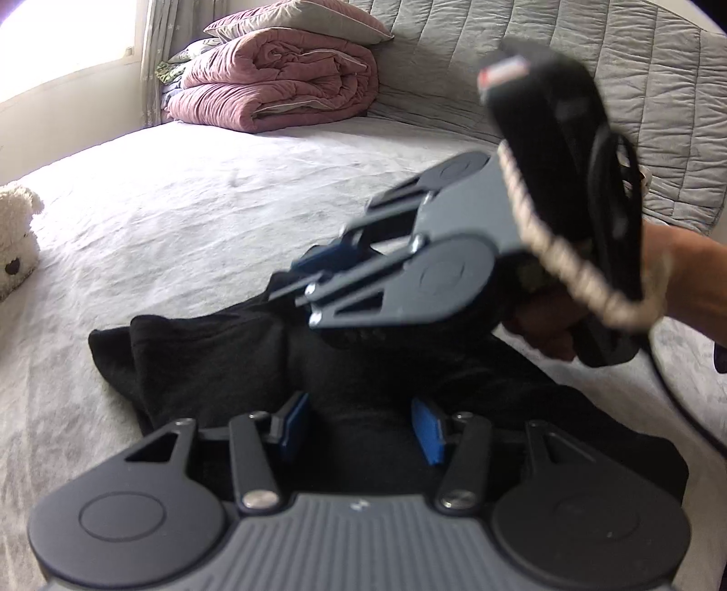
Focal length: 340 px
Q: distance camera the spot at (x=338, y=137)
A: Around 682 millimeters.
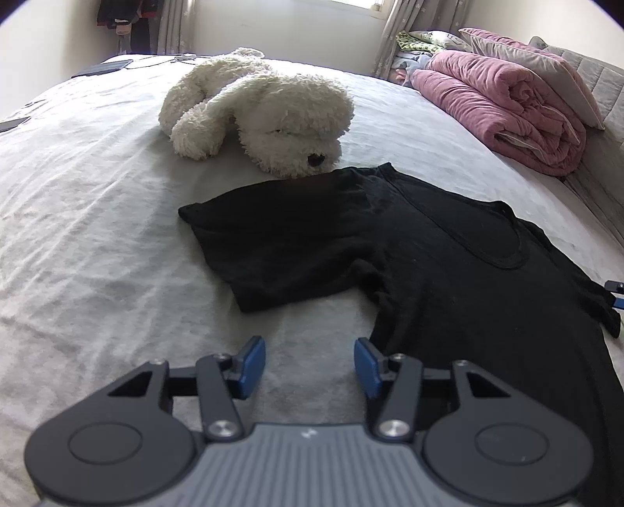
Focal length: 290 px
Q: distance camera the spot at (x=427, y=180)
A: Around 374 millimeters.
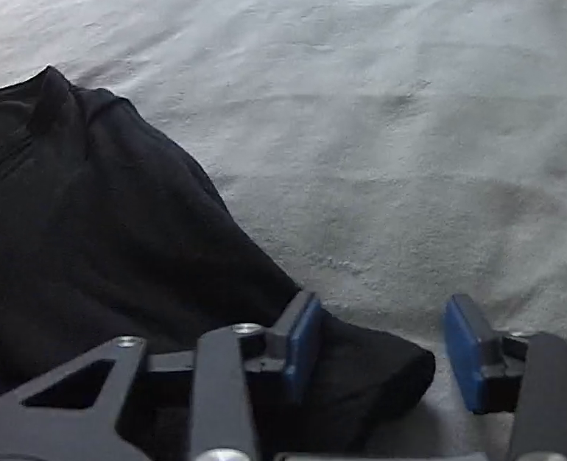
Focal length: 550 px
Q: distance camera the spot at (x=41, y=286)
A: Around 172 millimeters.
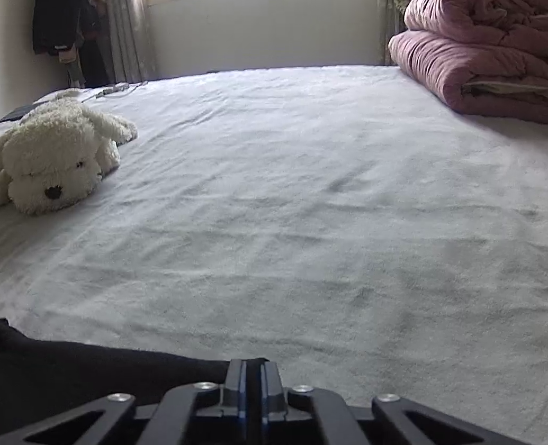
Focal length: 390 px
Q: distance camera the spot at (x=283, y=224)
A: Around 330 millimeters.
